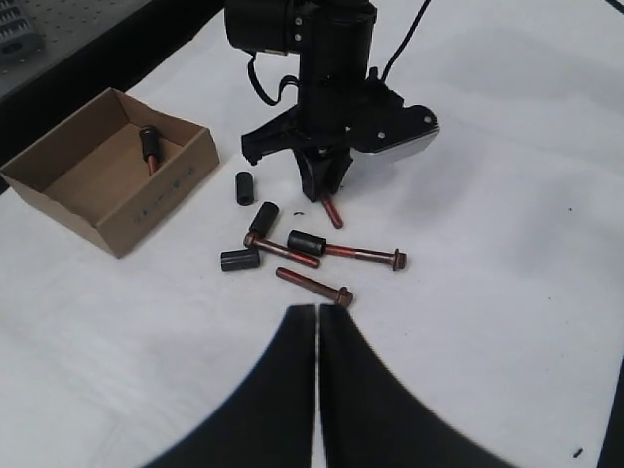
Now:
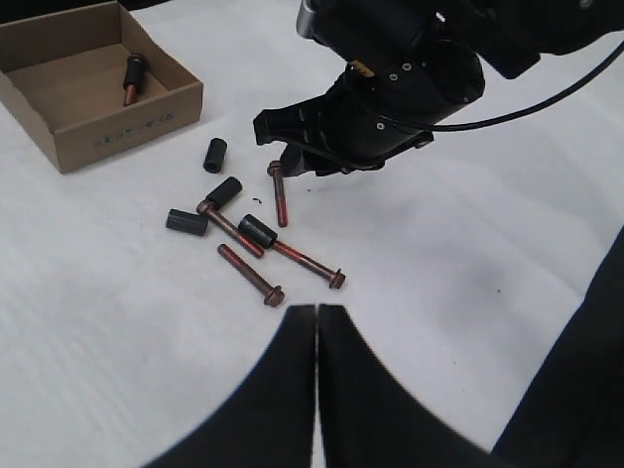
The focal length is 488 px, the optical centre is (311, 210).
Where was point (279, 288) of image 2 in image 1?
[344, 288]
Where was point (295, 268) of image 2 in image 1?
[354, 264]
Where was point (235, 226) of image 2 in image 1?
[284, 246]
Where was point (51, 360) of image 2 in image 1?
[164, 426]
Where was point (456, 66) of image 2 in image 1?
moved
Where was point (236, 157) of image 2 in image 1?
[264, 182]
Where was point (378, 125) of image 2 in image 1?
moved
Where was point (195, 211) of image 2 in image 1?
[244, 246]
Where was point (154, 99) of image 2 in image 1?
[172, 160]
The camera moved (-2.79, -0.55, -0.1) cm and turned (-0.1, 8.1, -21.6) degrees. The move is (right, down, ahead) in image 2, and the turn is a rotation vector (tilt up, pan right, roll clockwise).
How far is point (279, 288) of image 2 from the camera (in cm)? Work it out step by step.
Same point in image 1: (344, 288)
Lens distortion: small
Corrected for the turn = (344, 288) rotated by (0.1, -8.1, 21.6) degrees = (245, 281)
Parallax in x = 245 − 279 = -34 px
Pixels from centre = 245 − 311 = -66 px
Depth = (focal length × move right − pixels from centre × move ahead) / parallax = (488 × (-2.79) − (-66) × (-0.1)) / (-34) = (-1361.52 − 6.6) / (-34) = -1368.12 / (-34) = 40.2 cm
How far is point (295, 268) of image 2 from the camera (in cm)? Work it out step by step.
Same point in image 1: (354, 264)
Lens distortion: small
Corrected for the turn = (354, 264) rotated by (0.1, -8.1, 21.6) degrees = (264, 262)
Parallax in x = 264 − 295 = -31 px
Pixels from centre = 264 − 311 = -47 px
Depth = (focal length × move right − pixels from centre × move ahead) / parallax = (488 × (-2.79) − (-47) × (-0.1)) / (-31) = (-1361.52 − 4.7) / (-31) = -1366.22 / (-31) = 44.1 cm
